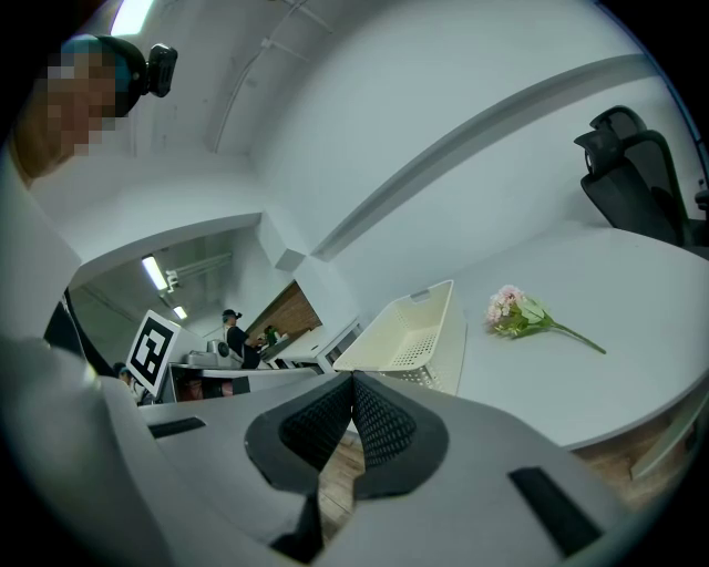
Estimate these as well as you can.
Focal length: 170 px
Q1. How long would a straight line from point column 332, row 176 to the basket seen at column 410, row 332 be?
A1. around 122.7 centimetres

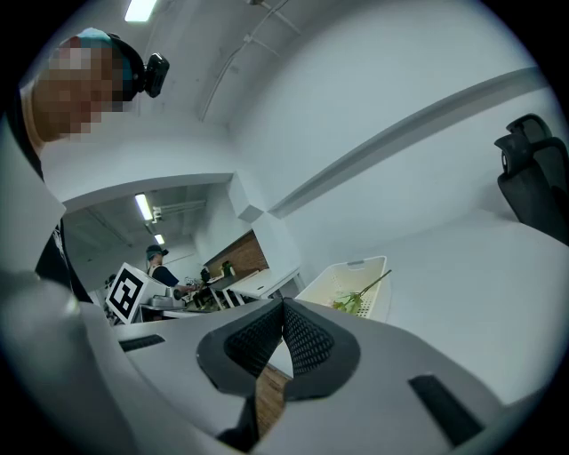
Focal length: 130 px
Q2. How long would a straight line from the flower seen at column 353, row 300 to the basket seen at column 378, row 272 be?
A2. around 16.7 centimetres

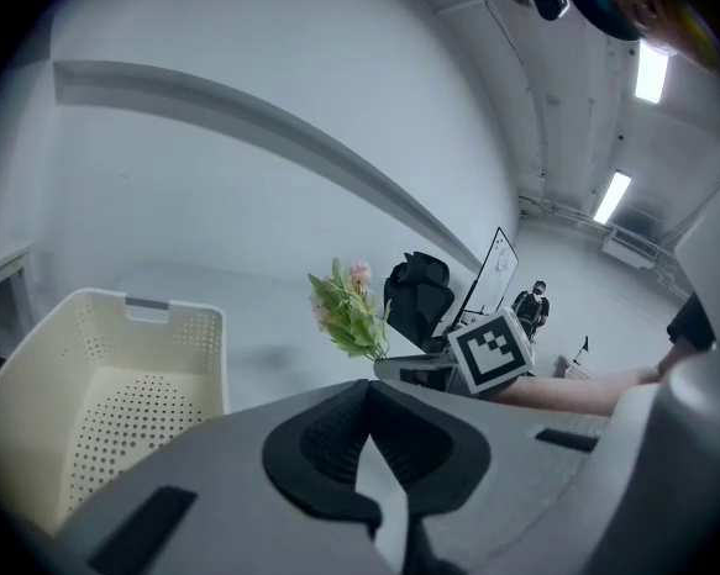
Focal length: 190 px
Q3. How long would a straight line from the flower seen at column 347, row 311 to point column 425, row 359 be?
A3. around 12.6 centimetres

